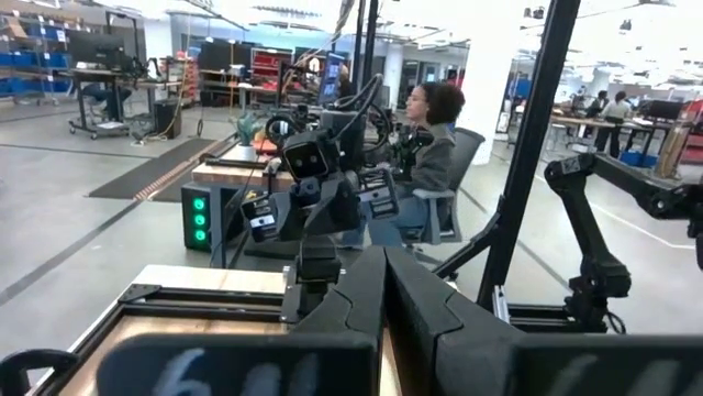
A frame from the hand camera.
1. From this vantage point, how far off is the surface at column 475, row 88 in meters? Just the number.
4.66
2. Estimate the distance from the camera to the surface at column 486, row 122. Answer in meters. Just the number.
4.75
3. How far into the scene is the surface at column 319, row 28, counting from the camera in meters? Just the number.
4.93
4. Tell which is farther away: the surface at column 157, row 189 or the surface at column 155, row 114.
surface at column 155, row 114
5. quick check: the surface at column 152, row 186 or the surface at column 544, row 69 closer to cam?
surface at column 544, row 69
